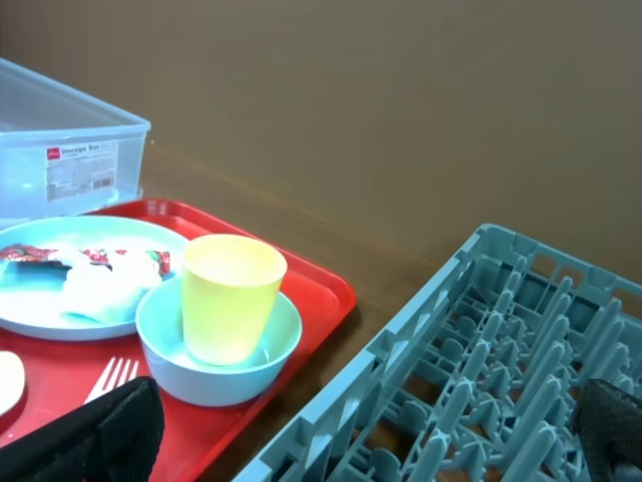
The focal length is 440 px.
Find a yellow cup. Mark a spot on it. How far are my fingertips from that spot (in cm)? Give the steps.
Where the fingertips would meet: at (369, 399), depth: about 9.5 cm
Yellow cup: at (236, 267), depth: about 34.1 cm
Forward = object depth - fingertip depth = 34.1 - 9.5 = 24.6 cm
Right of the fingertips: about -10.5 cm
Down from the fingertips: about -1.4 cm
Distance = sqrt(forward^2 + right^2 + down^2) = sqrt(24.6^2 + (-10.5)^2 + (-1.4)^2) = 26.8 cm
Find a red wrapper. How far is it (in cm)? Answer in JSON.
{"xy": [22, 253], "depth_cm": 37.6}
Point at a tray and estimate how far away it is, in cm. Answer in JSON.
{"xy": [63, 366], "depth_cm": 30.0}
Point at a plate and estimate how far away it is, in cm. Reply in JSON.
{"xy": [14, 289], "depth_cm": 35.1}
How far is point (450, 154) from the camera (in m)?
0.59
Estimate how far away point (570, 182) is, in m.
0.54
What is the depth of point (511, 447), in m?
0.33
